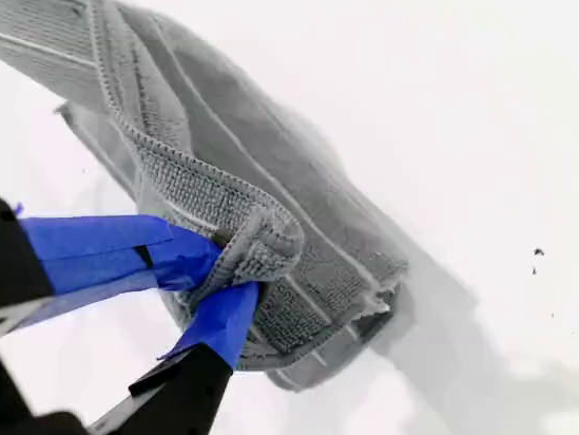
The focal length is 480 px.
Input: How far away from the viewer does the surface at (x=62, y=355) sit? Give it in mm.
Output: Looks like 415 millimeters.
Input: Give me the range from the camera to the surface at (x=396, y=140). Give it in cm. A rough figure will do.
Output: That's 23 centimeters.
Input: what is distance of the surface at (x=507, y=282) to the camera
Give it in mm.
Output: Roughly 207 millimeters.
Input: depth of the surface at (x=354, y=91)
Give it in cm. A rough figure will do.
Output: It's 25 centimeters away.
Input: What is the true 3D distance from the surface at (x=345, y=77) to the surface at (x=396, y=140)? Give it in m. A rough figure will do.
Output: I get 0.04 meters.
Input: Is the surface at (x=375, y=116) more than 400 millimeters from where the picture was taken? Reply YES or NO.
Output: NO.
